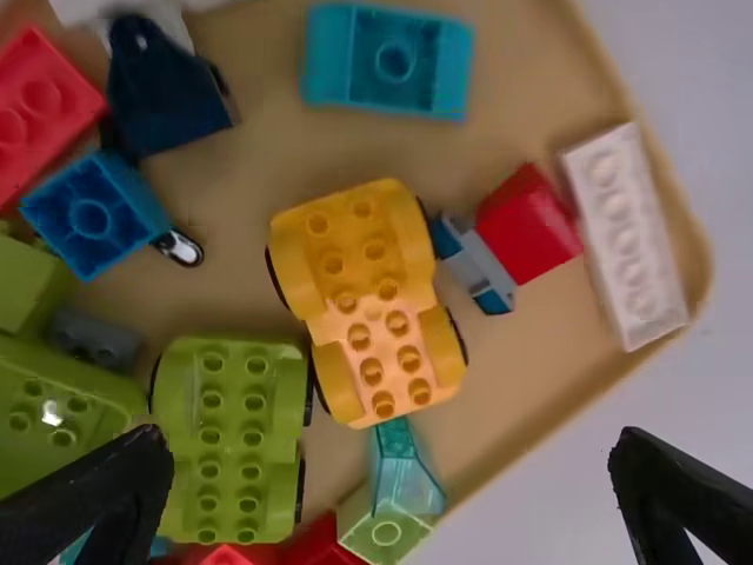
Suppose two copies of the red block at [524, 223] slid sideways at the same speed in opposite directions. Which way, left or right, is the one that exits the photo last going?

Left

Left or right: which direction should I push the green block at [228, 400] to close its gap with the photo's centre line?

Right

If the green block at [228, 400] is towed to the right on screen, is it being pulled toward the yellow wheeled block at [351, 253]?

Yes

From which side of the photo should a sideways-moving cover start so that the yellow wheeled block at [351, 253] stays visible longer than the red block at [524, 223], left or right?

Right

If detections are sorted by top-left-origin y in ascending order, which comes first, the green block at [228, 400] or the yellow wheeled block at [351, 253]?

The yellow wheeled block

